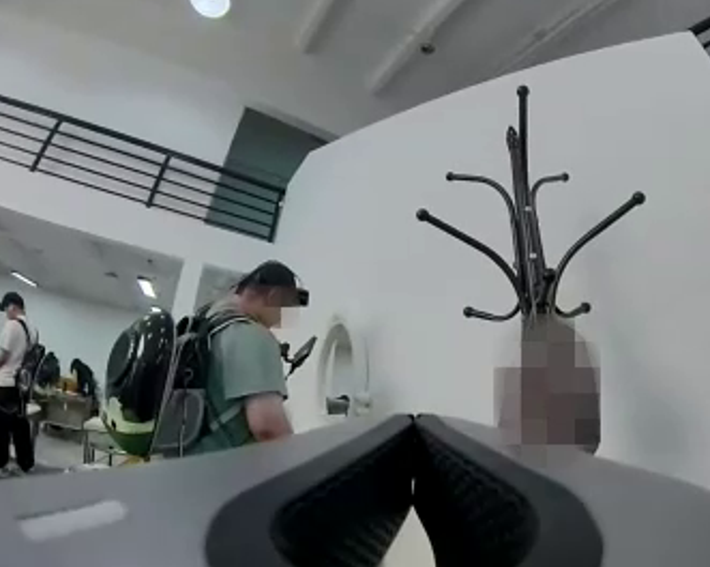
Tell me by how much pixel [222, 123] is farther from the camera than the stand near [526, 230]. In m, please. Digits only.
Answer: 4.02
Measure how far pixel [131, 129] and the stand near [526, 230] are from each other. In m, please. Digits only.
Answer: 5.01
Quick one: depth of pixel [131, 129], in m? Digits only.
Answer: 3.75
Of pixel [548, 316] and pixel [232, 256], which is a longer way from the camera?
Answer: pixel [232, 256]
